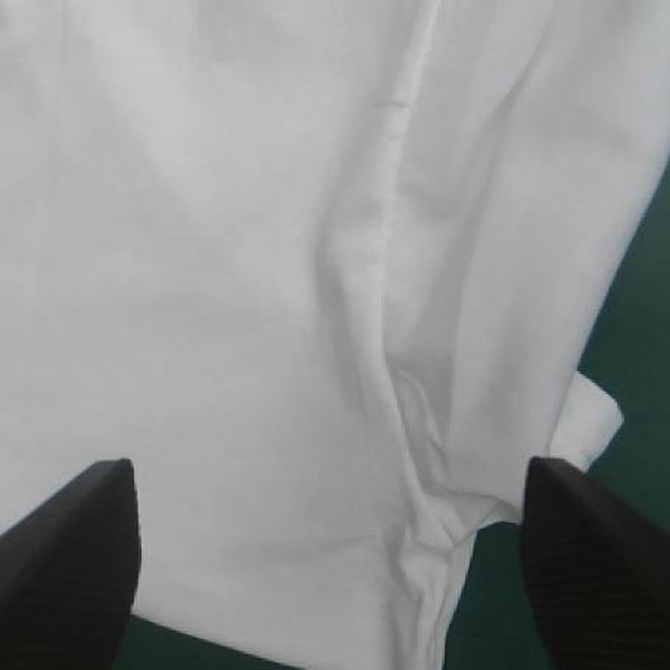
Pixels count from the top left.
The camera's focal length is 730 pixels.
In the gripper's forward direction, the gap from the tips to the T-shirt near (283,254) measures 10.6 centimetres.
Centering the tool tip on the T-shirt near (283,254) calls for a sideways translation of 1.1 centimetres left.
